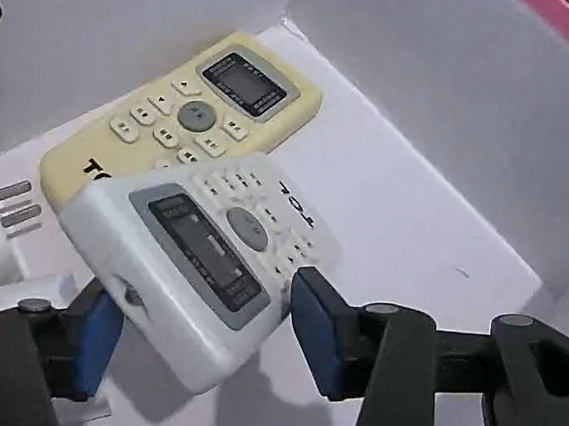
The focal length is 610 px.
[request] Toward the yellowish remote at pixel (x=234, y=101): does the white remote at pixel (x=198, y=252) go closer to the camera or farther from the camera?
[reply] farther
[request] Is the white remote at pixel (x=198, y=252) narrow enough to fit between the fingers when they open to 3cm? Write 1 for yes and 0 for no.
[reply] 0
[request] With respect to the yellowish remote at pixel (x=234, y=101), does the white remote at pixel (x=198, y=252) appear down or up in the frame?
[reply] down
[request] Toward which side of the image, left or right, must the white remote at pixel (x=198, y=252) move to be horizontally centred?
[reply] right
